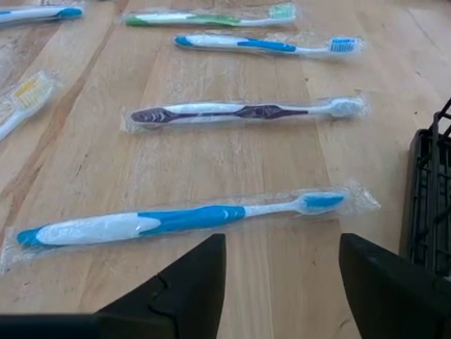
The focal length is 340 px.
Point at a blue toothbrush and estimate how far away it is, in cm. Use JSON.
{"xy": [120, 227], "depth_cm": 18.3}
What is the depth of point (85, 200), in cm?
19.8
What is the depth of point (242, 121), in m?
0.27
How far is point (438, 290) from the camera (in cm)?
6.6
